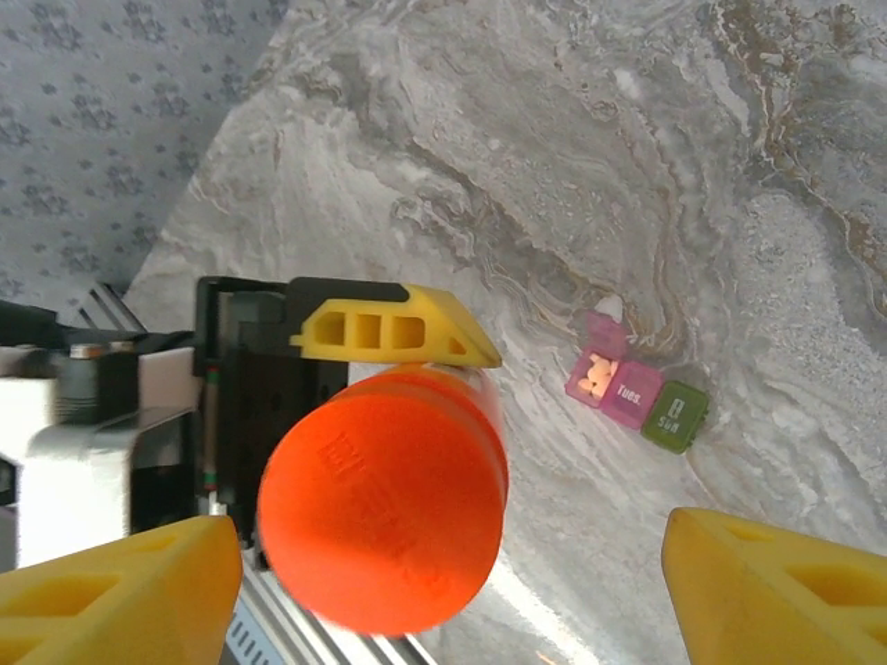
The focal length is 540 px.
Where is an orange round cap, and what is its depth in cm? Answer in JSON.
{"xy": [383, 491], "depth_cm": 10.7}
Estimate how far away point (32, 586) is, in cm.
6.8
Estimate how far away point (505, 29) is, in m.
0.48
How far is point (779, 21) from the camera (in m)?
0.38
